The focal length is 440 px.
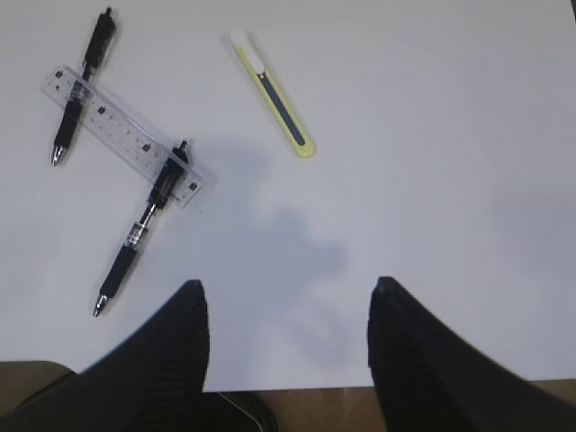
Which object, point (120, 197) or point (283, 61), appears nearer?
point (120, 197)

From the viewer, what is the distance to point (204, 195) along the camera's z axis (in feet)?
1.16

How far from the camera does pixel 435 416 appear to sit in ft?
0.24

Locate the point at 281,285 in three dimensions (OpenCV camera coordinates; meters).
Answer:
(-0.006, 0.066, 0.336)

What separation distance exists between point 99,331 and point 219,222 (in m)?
0.12

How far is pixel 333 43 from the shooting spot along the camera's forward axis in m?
0.39

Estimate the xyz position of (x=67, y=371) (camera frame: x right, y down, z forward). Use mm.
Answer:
(-159, 124, 321)

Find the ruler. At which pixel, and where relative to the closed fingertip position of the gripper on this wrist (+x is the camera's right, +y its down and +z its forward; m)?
[127, 135], offset (-0.127, -0.076, 0.231)

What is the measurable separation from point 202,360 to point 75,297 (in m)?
0.26

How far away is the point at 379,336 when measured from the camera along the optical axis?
0.11 m

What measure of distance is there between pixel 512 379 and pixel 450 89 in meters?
0.34

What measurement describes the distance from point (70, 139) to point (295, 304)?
0.22 meters

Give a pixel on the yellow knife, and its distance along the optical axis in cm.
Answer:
(272, 94), 36.6 cm

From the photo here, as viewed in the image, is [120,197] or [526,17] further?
[526,17]

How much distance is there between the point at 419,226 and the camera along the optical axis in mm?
348

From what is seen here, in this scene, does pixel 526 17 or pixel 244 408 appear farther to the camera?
pixel 526 17

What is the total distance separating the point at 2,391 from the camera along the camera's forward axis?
1.067 ft

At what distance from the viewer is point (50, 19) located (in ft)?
1.28

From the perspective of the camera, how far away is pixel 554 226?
1.145 feet
